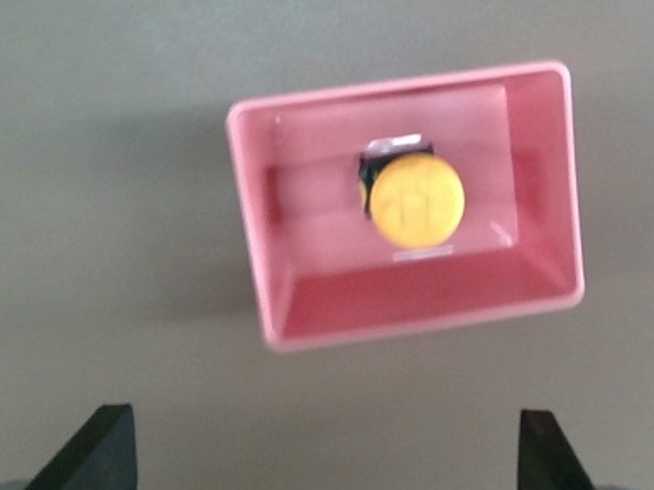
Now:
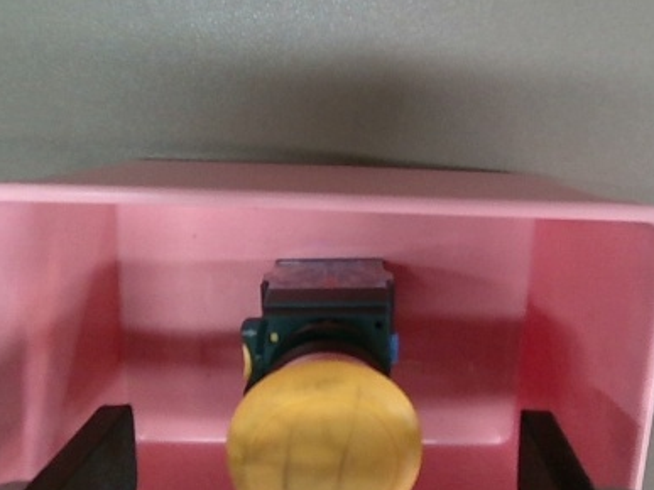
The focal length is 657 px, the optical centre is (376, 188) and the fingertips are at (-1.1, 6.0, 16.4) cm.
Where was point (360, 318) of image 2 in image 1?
[419, 149]
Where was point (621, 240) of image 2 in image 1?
[542, 85]
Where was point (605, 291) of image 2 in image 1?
[544, 119]
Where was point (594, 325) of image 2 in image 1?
[542, 141]
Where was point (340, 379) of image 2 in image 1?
[418, 162]
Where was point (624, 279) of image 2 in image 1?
[550, 108]
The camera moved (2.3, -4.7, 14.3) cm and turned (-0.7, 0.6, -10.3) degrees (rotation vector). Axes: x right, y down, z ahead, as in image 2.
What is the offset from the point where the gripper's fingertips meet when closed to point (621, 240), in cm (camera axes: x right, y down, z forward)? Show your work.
Match in image 1: (542, 85)
Lens distortion: small
Without the rotation = (542, 85) rotated by (0.7, -0.6, 10.3) degrees = (551, 108)
Parallax in y = 108 - 240 = -132 px
Pixels from centre = 108 - 188 = -80 px
Depth = (focal length · move down - pixels from centre · move ahead) / parallax = (657 · (-4.7) - (-80) · 14.3) / (-132) = (-3087.9 - (-1144)) / (-132) = -1943.9 / (-132) = 14.7 cm
Right of the camera = (x - centre x) · depth / focal length = (621 - 376) · 14.7 / 657 = 5.5 cm
Down from the camera = (y - centre y) · depth / focal length = (240 - 188) · 14.7 / 657 = 1.2 cm
From the fingertips = (right, down, depth) - fingertips = (5.5, 1.2, 14.7) - (-1.1, 6.0, 16.4) = (6.6, -4.8, -1.7) cm
Between the fingers? no
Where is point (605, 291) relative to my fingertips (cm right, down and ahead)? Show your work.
Match in image 1: (544, 119)
Lens distortion: small
Without the rotation = (544, 119) rotated by (0.7, -0.6, 10.3) degrees = (547, 142)
Parallax in y = 142 - 291 = -149 px
Pixels from centre = 142 - 188 = -46 px
Depth = (focal length · move down - pixels from centre · move ahead) / parallax = (657 · (-4.7) - (-46) · 14.3) / (-149) = (-3087.9 - (-657.8)) / (-149) = -2430.1 / (-149) = 16.3 cm
Right of the camera = (x - centre x) · depth / focal length = (605 - 376) · 16.3 / 657 = 5.7 cm
Down from the camera = (y - centre y) · depth / focal length = (291 - 188) · 16.3 / 657 = 2.6 cm
From the fingertips = (right, down, depth) - fingertips = (5.7, 2.6, 16.3) - (-1.1, 6.0, 16.4) = (6.8, -3.4, -0.1) cm
Between the fingers? no
